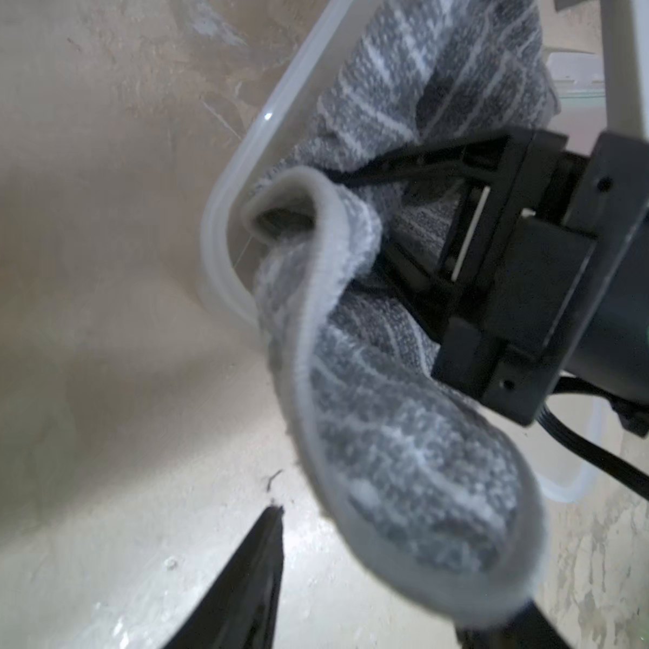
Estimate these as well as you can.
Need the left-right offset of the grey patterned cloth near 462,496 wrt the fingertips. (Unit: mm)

right: 16

